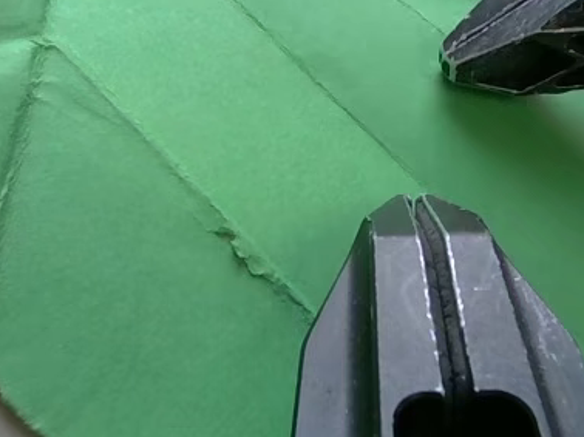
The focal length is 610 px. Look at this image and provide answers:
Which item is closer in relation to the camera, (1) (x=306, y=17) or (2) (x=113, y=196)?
(2) (x=113, y=196)

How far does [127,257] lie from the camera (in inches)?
3.45

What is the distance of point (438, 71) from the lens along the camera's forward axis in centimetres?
12.7

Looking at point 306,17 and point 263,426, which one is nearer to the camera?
point 263,426

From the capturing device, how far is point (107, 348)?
0.276 ft

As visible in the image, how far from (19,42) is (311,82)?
4.9 centimetres

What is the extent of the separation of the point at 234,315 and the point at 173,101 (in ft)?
0.121

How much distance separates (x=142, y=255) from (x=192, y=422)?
23 millimetres

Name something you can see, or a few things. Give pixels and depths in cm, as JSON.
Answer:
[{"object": "green sheet", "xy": [150, 119], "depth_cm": 9.9}]

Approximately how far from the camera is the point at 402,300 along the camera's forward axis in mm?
67

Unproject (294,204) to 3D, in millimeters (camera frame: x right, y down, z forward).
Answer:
(0, -2, 101)

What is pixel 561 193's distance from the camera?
122 millimetres

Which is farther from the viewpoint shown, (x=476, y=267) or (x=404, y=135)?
(x=404, y=135)

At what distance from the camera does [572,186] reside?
0.409 feet

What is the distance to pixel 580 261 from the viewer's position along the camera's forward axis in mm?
115

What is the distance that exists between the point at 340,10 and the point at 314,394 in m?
0.089

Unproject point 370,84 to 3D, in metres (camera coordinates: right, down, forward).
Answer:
(0.015, -0.027, 0.120)

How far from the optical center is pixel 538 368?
5.9 cm
